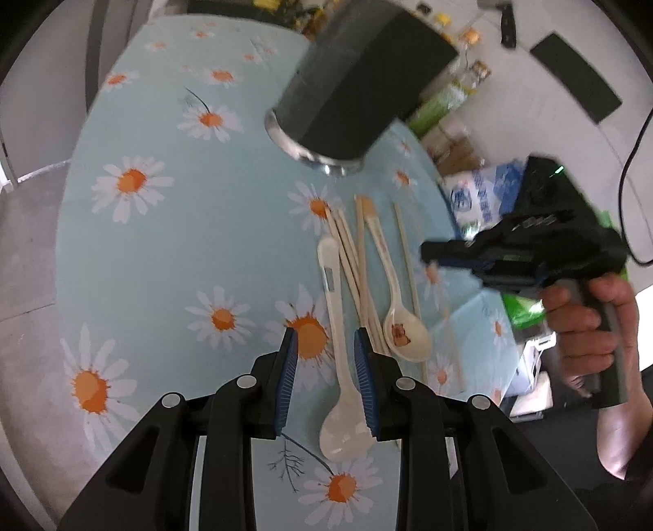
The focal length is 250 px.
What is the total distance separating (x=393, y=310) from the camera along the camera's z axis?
187mm

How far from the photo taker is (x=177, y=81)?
177 mm

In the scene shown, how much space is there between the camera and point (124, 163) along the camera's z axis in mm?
125

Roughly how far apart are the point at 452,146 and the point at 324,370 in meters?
0.387

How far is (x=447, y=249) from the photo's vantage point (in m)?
0.176

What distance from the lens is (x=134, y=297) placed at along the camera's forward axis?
0.351ft

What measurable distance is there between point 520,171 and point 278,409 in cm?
43.3

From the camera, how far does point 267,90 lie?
24.1cm

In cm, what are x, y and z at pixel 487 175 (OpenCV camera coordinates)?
(23.8, -14.7, 30.3)

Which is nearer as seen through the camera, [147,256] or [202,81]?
[147,256]

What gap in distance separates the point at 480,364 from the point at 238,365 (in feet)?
0.847

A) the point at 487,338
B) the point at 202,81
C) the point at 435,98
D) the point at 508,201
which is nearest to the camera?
the point at 202,81

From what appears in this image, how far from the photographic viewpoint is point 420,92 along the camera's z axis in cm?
16.6

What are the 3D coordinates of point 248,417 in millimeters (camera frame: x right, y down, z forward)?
(-24, 44, 65)

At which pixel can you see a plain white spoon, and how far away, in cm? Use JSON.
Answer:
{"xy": [340, 360], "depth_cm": 15.6}

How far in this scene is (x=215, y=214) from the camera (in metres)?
0.152

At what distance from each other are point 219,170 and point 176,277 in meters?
0.089

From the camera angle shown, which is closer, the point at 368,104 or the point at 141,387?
the point at 141,387
